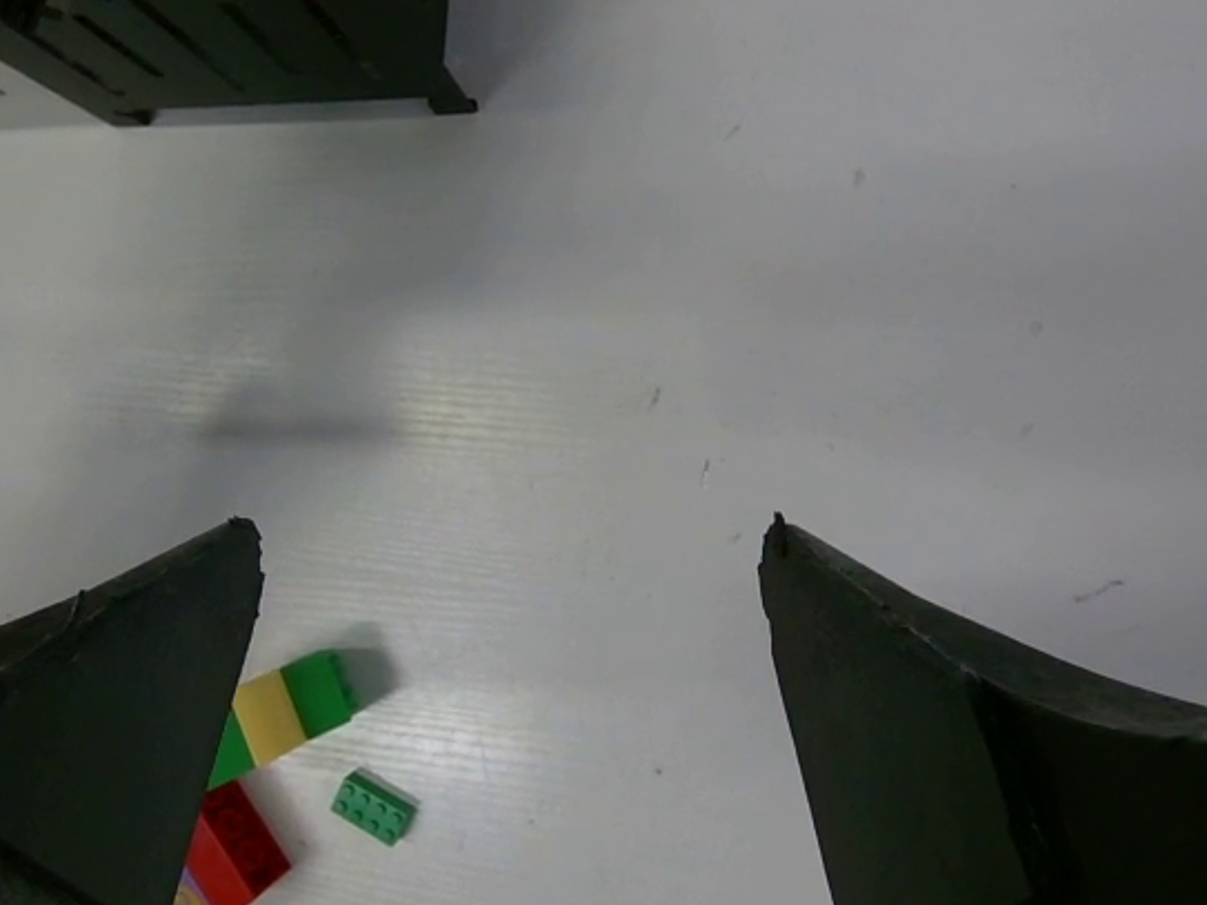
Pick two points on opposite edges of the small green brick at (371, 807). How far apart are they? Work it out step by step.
Actual size ~ 3.3 cm
Opposite edges: (341, 789), (408, 829)
Size in pixels = sqrt((408 - 341)**2 + (829 - 789)**2) = 78 px
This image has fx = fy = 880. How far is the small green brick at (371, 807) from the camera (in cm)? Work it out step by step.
Depth = focal length * actual size / size in pixels = 880 * 3.3 / 78 = 37.2 cm
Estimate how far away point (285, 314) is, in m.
0.403
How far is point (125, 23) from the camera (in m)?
0.322
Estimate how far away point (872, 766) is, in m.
0.098
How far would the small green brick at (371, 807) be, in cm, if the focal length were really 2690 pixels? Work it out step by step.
Depth = focal length * actual size / size in pixels = 2690 * 3.3 / 78 = 113.8 cm
